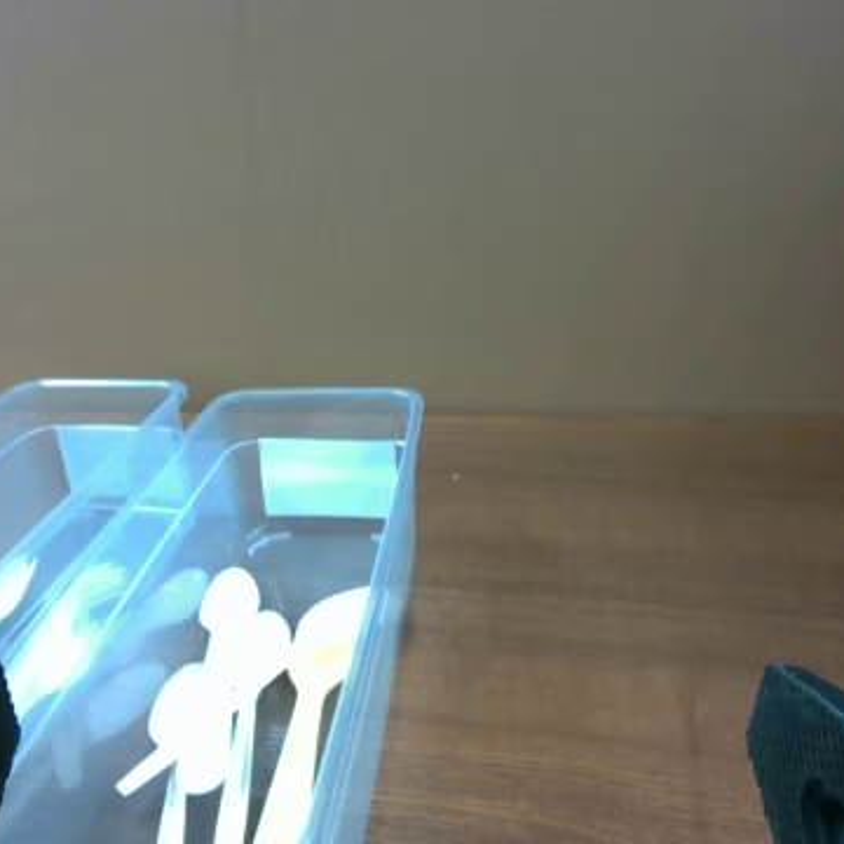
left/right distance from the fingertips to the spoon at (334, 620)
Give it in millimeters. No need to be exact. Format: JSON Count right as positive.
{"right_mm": -27}
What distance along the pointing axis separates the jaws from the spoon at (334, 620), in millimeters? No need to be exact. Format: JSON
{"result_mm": 251}
